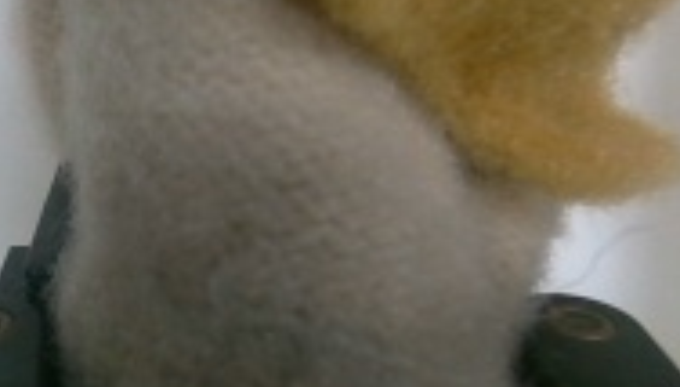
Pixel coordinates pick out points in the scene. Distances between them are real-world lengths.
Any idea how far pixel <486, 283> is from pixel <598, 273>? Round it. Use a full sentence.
Taking depth into account, pixel <486, 283> and pixel <598, 273> are 12 cm apart.
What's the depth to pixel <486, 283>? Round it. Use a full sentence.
Measured from the camera, pixel <486, 283> is 7 cm away.
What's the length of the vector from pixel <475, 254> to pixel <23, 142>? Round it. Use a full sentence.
Pixel <475, 254> and pixel <23, 142> sit about 9 cm from each other.
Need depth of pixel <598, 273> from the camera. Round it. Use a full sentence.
The z-distance from the camera to pixel <598, 273> is 18 cm.
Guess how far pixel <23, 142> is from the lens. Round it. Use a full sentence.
The camera depth at pixel <23, 142> is 13 cm.
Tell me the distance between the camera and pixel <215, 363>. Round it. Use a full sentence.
From the viewpoint of this photo, pixel <215, 363> is 6 cm away.
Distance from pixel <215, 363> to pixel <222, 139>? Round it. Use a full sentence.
The Euclidean distance from pixel <222, 139> to pixel <215, 363> measures 2 cm.
